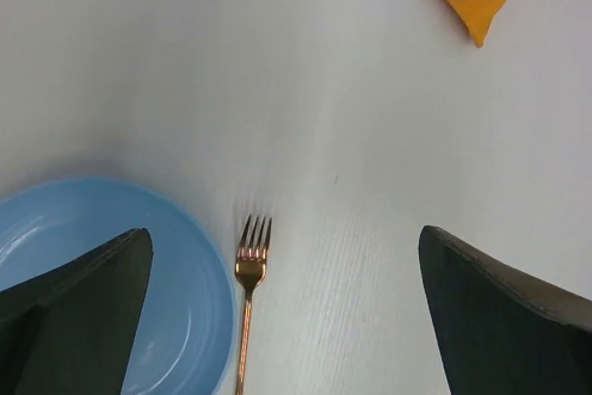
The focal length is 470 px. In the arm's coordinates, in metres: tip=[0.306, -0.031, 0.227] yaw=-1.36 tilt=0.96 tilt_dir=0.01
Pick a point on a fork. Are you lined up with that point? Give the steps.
Fork: pixel (254, 240)
Where the gripper would land if it went straight down: (214, 220)
Gap right in the picture ≈ 0.029 m
Gap up in the picture ≈ -0.015 m
Picture right, in the arm's axes = (cos(yaw), sin(yaw)) = (cos(-1.36), sin(-1.36)) = (0.209, -0.978)
Picture up, in the arm's axes = (-sin(yaw), cos(yaw)) = (0.978, 0.209)
Move = gap right × picture right + gap up × picture up = 0.029 × (0.209, -0.978) + (-0.015) × (0.978, 0.209) = (-0.009, -0.031) m
New position = tip + move = (0.306, -0.031) + (-0.009, -0.031) = (0.297, -0.062) m
Length of the move = √((-0.009)² + (-0.031)²) = 0.032 m
Lined up (within 0.02 m)? 0.032 ≥ 0.02, so no
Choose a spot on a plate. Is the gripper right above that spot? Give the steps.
Plate: pixel (37, 230)
Where the gripper would land if it went straight down: (214, 220)
Gap right in the picture ≈ -0.122 m
Gap up in the picture ≈ -0.006 m
Picture right, in the arm's axes = (cos(yaw), sin(yaw)) = (cos(-1.36), sin(-1.36)) = (0.209, -0.978)
Picture up, in the arm's axes = (-sin(yaw), cos(yaw)) = (0.978, 0.209)
Move = gap right × picture right + gap up × picture up = -0.122 × (0.209, -0.978) + (-0.006) × (0.978, 0.209) = (-0.031, 0.118) m
New position = tip + move = (0.306, -0.031) + (-0.031, 0.118) = (0.275, 0.087) m
Length of the move = √((-0.031)² + 0.118²) = 0.122 m
Lined up (within 0.02 m)? 0.122 ≥ 0.02, so no
